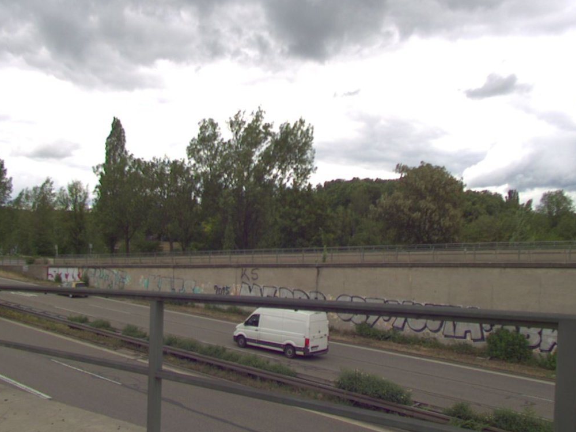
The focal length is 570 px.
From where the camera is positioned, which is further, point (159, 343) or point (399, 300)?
point (399, 300)

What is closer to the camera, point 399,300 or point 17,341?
point 17,341

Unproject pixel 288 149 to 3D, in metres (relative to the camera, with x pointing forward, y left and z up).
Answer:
(67.88, 0.08, 7.54)

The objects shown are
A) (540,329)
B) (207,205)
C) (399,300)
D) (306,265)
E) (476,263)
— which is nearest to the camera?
(540,329)

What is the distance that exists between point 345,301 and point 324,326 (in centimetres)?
1019

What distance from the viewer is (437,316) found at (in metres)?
35.4

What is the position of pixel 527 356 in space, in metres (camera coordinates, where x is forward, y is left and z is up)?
(31.70, -12.88, -7.38)

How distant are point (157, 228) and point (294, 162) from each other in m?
17.4

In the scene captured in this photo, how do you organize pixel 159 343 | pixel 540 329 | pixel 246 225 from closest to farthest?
1. pixel 159 343
2. pixel 540 329
3. pixel 246 225

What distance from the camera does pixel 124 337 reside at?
102 feet

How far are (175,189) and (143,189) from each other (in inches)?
146

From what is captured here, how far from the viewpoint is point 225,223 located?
225 feet

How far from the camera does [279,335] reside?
31325 mm

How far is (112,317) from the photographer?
4292cm

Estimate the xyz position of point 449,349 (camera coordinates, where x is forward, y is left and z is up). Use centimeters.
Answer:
(3445, -951, -768)

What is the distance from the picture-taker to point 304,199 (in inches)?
2145

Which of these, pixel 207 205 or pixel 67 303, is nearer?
pixel 67 303

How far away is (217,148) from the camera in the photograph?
67469 millimetres

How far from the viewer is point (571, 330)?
30926mm

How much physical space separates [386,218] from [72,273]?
36227mm

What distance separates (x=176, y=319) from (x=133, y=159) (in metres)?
33.9

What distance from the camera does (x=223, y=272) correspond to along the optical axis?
1853 inches

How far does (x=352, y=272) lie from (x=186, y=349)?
15.1m
